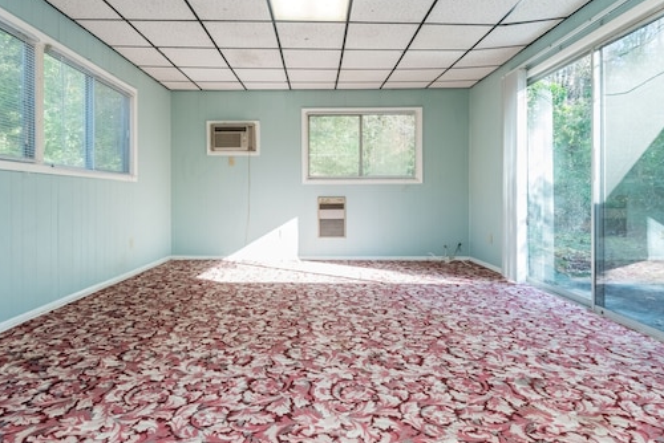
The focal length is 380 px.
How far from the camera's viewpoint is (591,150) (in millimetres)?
3413

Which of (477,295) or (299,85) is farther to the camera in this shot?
(299,85)

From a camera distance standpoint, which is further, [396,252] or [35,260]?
[396,252]

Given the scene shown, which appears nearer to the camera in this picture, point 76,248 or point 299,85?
point 76,248

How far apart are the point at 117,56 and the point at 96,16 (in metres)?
0.98

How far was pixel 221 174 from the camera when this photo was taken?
6020mm

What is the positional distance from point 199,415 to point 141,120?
176 inches

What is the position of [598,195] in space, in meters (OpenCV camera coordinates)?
(2.28, -0.23, 3.37)

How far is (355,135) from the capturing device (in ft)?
20.2

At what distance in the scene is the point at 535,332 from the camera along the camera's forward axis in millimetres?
2906

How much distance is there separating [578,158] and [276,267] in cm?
382

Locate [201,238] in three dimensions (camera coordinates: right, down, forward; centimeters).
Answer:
(-213, 26, 607)

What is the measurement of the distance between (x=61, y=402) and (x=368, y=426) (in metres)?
1.44

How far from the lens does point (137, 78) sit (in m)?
4.86

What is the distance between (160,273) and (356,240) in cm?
297

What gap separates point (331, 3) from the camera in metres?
3.31

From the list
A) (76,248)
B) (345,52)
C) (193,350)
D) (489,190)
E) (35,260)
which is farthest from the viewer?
(489,190)

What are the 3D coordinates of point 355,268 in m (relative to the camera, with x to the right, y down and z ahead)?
(0.32, 0.66, 5.39)

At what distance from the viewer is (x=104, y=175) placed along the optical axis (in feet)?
13.4

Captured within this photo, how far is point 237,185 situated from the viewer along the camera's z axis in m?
6.03

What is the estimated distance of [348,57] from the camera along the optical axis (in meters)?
4.61

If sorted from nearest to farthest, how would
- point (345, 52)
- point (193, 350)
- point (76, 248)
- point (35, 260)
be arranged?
point (193, 350) → point (35, 260) → point (76, 248) → point (345, 52)

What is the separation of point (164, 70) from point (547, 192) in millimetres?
4982
